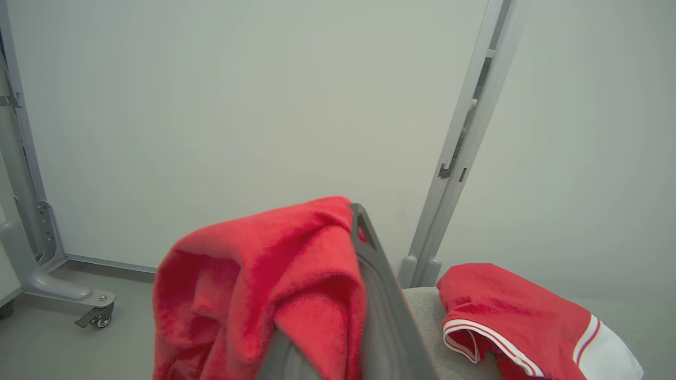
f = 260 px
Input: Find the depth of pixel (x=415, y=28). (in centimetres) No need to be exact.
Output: Estimated at 50 centimetres.
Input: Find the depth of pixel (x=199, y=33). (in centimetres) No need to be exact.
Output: Estimated at 49 centimetres.
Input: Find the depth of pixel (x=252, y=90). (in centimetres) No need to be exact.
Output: Estimated at 54 centimetres.
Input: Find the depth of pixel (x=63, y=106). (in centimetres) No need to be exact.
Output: Estimated at 54 centimetres.
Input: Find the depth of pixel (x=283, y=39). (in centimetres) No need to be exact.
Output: Estimated at 50 centimetres.
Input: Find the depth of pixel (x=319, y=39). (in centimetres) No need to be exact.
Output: Estimated at 51 centimetres.
